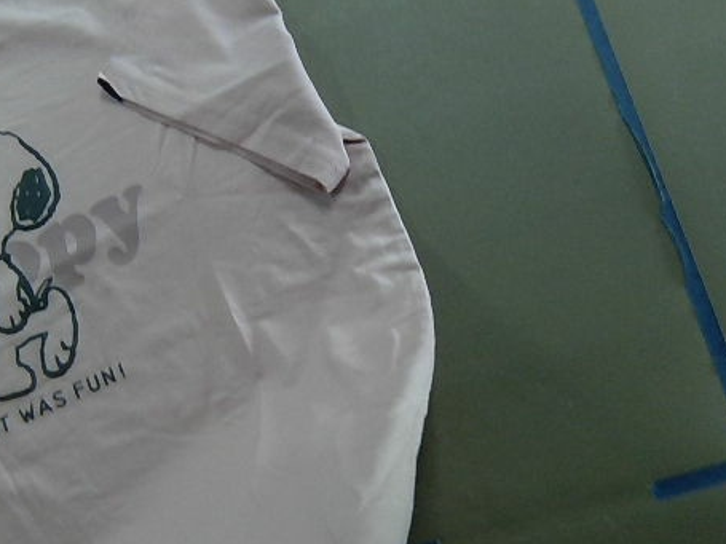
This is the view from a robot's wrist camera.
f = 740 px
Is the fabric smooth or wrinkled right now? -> Somewhat wrinkled
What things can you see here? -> There is a pale shirt with a cartoon dog print and some strips of blue tape on a green surface.
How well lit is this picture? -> The lighting is rather dim, with soft shadows.
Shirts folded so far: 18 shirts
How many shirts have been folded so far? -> So far, 18 shirts have been folded.
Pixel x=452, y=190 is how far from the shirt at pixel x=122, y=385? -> 229 millimeters
